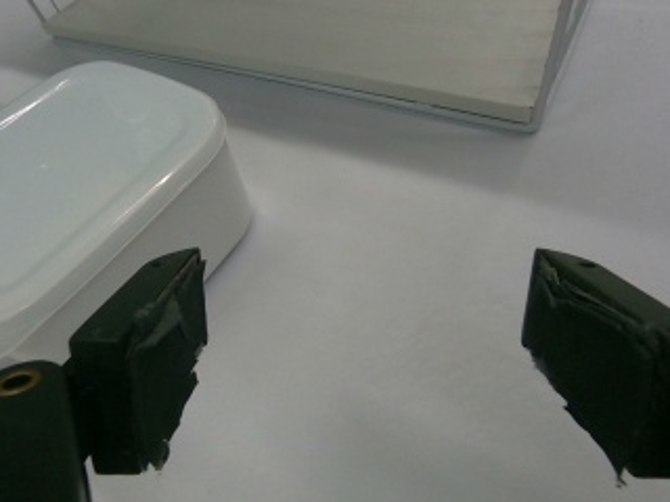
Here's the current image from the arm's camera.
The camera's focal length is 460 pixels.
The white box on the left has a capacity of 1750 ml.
**Question:** Of the container near 40,189 and the surface at 627,480, which is a longer way from the camera?
**Answer:** the container near 40,189

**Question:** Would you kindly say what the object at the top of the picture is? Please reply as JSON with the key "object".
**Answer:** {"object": "a pale flat board or shelf in a thin metal frame"}

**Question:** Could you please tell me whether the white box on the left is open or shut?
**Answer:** Shut

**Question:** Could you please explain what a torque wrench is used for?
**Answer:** A torque wrench is used to tighten a nut or bolt to a specified torque.

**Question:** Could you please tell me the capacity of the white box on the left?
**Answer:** The white box on the left has a capacity of 1750 ml.

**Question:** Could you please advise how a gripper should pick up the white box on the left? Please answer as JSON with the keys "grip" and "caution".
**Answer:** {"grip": "hold it by opposite sides of the body, below the lid", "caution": "keep it level and grip gently, as the smooth surface may slip"}

**Question:** Can you tell how far the surface at 70,268 is from the camera (centimeters)?
**Answer:** 14.2 cm

**Question:** What is the distance between the camera and the surface at 331,130 (centimeters)?
**Answer:** 25.4 cm

